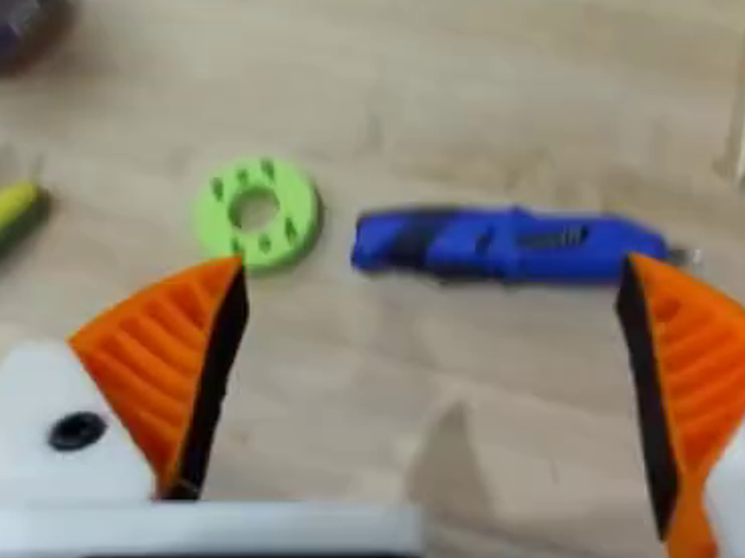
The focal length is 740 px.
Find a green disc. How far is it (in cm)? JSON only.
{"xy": [270, 244], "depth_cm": 52.1}
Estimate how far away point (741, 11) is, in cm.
56.9
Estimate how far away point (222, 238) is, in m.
0.52
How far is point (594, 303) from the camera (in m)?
0.49
